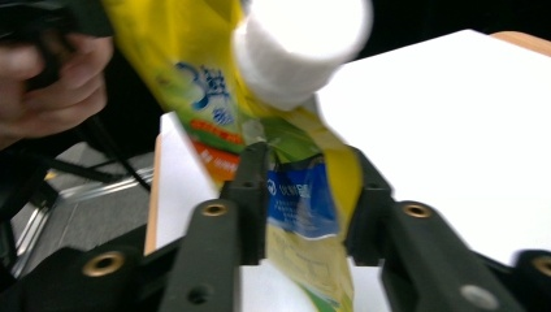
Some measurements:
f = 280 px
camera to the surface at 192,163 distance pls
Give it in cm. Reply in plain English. From where the picture was taken, the surface at 192,163 is about 32.6 cm away.
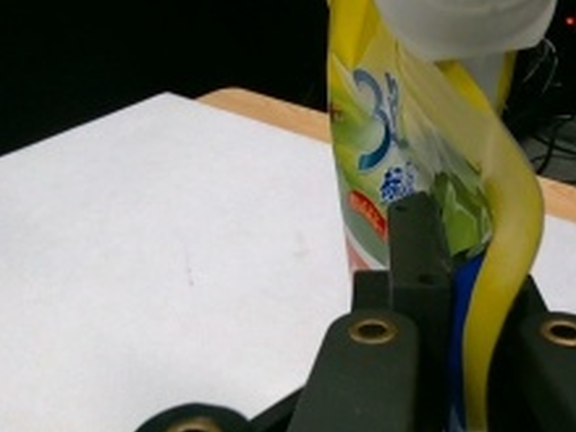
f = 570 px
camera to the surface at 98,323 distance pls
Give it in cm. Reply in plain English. From where the picture was taken, the surface at 98,323 is about 35.4 cm away.
